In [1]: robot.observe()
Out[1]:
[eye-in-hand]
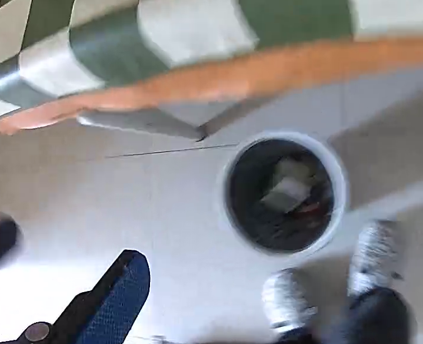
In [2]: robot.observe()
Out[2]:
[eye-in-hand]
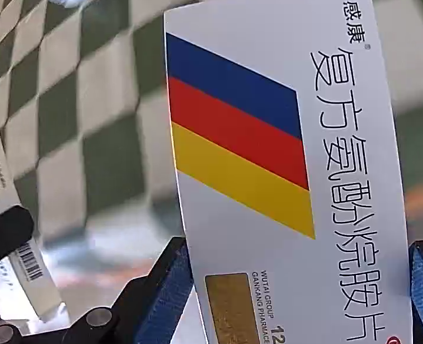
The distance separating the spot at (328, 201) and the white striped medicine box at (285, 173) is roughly 17 millimetres.
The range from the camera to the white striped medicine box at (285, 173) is 112 millimetres.
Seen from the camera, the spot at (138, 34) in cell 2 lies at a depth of 317 millimetres.
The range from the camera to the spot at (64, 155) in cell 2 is 342 millimetres.
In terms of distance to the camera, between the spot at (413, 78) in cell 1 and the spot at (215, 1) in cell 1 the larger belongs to the spot at (413, 78) in cell 1.
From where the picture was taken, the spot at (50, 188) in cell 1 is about 1289 millimetres away.
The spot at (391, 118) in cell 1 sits 828 millimetres from the camera.
